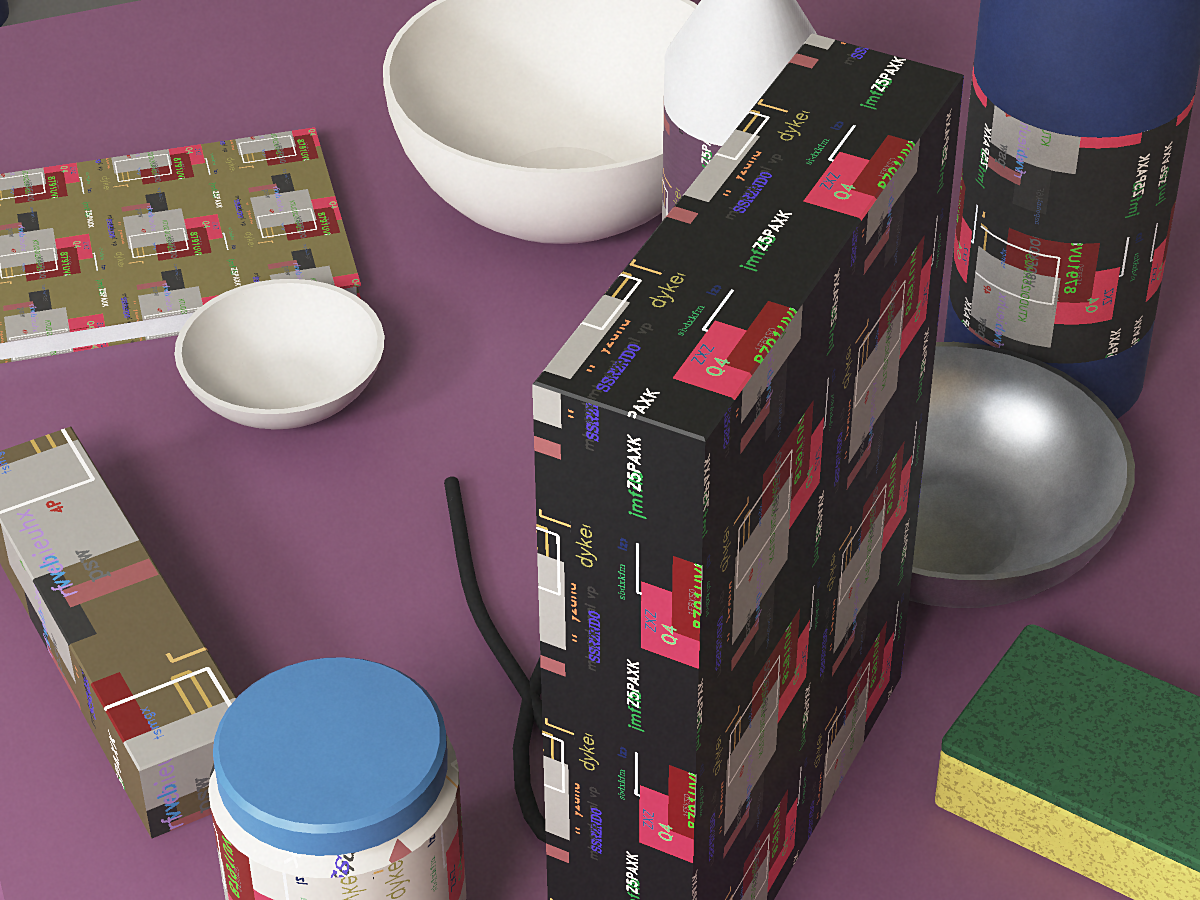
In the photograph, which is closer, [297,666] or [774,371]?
[774,371]

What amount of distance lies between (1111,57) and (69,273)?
47.8cm

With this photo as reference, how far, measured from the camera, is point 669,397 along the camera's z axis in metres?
0.725

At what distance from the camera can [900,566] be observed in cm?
96.9

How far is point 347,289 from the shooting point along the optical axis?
119.2 cm

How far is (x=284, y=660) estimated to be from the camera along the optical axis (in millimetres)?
1038

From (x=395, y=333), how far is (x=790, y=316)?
17.98 inches

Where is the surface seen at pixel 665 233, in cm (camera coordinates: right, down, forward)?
(1.9, -6.3, 77.9)

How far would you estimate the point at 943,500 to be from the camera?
1.097 m

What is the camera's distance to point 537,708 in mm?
1011

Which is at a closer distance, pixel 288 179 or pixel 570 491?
pixel 570 491

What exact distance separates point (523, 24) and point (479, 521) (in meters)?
0.298

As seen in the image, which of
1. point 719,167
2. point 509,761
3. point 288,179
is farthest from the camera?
point 288,179

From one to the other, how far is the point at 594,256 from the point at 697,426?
0.515 meters

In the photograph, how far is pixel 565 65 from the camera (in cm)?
128.7

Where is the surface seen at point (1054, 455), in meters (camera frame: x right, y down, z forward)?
(0.187, 0.002, 1.096)

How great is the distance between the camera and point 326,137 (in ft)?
4.243
